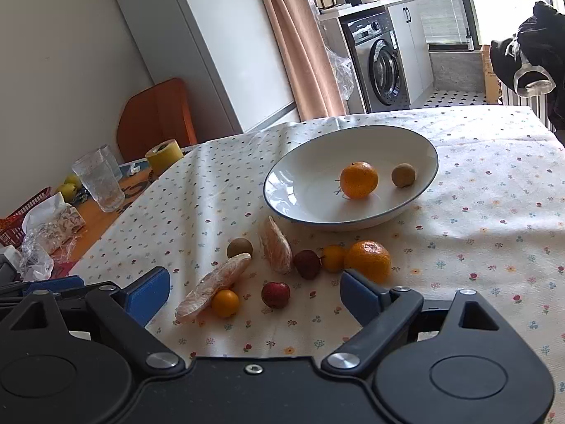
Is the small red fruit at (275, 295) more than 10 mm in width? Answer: Yes.
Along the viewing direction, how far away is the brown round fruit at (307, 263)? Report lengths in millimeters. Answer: 266 mm.
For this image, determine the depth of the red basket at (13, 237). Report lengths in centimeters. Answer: 63.5 cm.
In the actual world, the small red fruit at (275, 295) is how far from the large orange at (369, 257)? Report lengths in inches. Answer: 3.3 in.
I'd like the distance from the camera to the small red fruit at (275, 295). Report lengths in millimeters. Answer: 251 mm.
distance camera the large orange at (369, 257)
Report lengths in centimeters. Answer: 22.7 cm.
